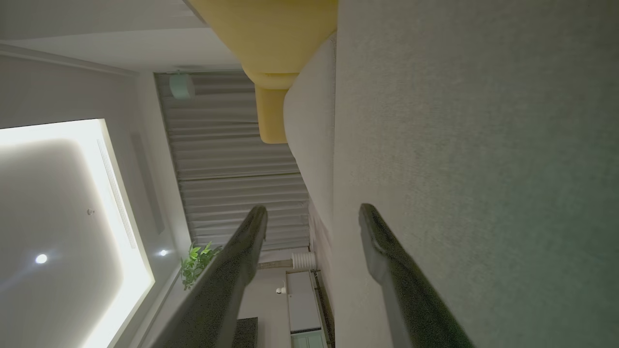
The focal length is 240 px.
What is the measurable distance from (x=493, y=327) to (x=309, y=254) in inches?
144.87

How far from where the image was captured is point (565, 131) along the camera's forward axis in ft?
0.258

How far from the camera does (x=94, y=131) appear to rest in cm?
249.8

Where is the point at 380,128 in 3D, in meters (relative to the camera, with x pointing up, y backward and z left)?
(0.057, -0.206, -0.062)

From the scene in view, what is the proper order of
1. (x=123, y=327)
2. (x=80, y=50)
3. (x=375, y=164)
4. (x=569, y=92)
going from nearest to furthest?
(x=569, y=92) < (x=375, y=164) < (x=80, y=50) < (x=123, y=327)

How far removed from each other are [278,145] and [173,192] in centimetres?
181.8

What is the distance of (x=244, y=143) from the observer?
369.1cm

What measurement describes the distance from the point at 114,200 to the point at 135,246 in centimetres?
65.5

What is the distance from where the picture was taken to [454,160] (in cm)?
13.0

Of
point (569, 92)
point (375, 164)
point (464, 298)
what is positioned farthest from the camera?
point (375, 164)

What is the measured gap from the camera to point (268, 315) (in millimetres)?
3008

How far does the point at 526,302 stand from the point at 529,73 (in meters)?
0.094

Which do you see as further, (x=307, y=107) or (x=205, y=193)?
(x=205, y=193)

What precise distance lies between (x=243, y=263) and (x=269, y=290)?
362.9 cm

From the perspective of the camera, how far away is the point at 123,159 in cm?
291.9

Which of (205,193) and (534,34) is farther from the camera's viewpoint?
(205,193)

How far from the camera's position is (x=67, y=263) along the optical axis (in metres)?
2.149

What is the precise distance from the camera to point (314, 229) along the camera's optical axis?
11.874 feet

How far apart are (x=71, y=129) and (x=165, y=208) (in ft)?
5.979

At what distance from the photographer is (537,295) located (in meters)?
0.093

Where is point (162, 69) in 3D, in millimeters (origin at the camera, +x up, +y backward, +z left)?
(1568, -2946, 1859)

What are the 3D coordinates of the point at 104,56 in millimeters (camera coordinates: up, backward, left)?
(1246, -2076, 1864)
